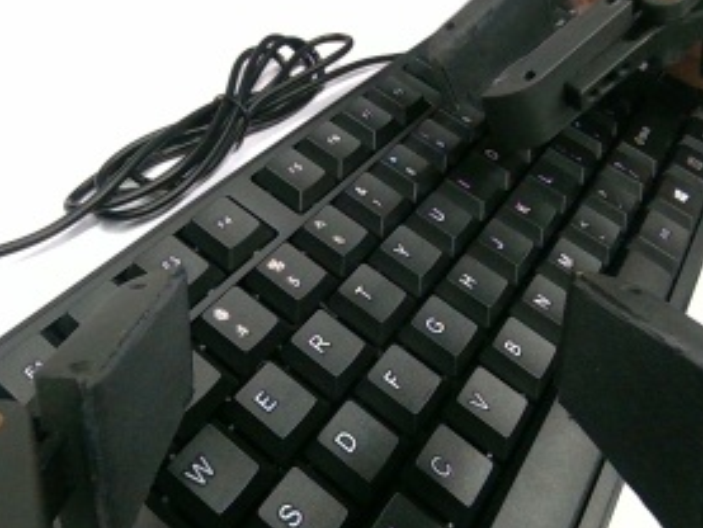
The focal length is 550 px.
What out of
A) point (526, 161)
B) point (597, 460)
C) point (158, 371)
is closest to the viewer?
point (158, 371)

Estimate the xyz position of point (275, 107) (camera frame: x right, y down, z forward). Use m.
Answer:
(-0.028, -0.058, 0.204)

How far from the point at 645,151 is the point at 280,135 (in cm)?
13.5

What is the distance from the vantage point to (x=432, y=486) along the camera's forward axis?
0.117m

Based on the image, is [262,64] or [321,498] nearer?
[321,498]

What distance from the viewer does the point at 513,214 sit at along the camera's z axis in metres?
0.171

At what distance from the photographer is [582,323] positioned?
0.085m

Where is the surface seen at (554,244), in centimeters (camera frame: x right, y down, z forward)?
(6.1, -0.6, 16.8)

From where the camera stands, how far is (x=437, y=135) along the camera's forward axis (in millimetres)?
185

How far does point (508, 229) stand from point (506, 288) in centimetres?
2.2

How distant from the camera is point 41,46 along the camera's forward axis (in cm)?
20.7

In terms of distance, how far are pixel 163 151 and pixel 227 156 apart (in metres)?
0.021

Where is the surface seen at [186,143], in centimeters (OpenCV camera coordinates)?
(-5.6, -4.1, 18.4)

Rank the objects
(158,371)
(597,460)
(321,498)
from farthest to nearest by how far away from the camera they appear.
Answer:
(597,460)
(321,498)
(158,371)

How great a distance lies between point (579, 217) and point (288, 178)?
9.3 cm

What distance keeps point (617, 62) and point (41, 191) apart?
0.555ft

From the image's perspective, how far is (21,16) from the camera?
0.217m

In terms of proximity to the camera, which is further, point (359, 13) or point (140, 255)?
point (359, 13)

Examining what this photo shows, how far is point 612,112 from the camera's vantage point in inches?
8.61

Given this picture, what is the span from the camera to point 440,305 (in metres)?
0.143

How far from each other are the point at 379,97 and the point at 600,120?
88 millimetres

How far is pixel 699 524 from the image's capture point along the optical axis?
6.5cm

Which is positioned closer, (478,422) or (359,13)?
(478,422)
